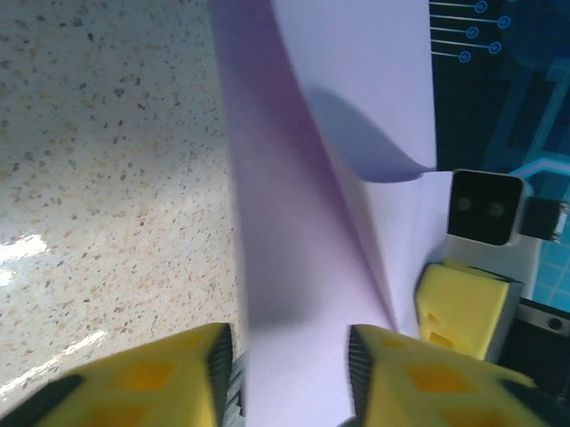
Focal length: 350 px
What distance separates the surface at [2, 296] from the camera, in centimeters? 11.8
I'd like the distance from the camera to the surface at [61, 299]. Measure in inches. 5.4
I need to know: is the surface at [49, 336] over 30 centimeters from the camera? no
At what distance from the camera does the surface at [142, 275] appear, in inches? 7.0
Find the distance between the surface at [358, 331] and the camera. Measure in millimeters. 83
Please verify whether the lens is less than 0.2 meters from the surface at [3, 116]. yes
